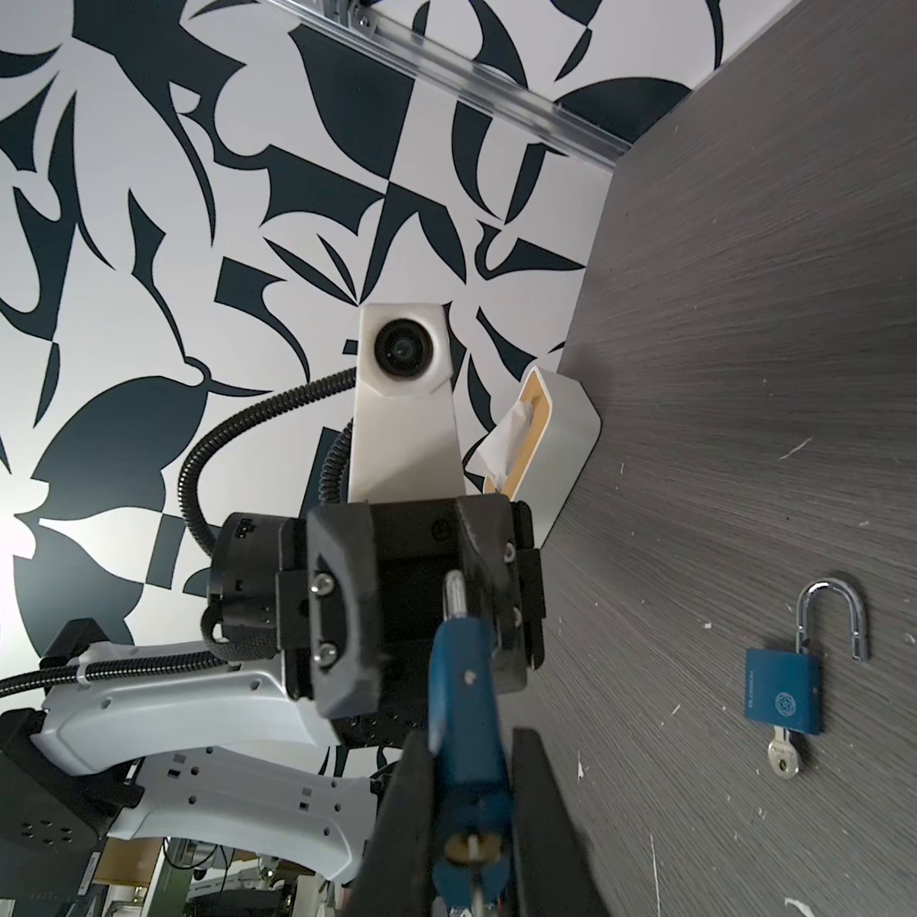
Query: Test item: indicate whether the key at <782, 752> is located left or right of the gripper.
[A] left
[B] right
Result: B
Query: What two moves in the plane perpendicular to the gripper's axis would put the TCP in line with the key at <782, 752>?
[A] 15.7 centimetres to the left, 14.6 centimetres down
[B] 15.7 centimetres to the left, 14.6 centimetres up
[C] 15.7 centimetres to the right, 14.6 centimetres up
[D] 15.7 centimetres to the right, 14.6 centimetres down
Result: D
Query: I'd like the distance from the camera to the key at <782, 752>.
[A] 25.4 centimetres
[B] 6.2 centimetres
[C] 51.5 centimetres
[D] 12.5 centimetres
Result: A
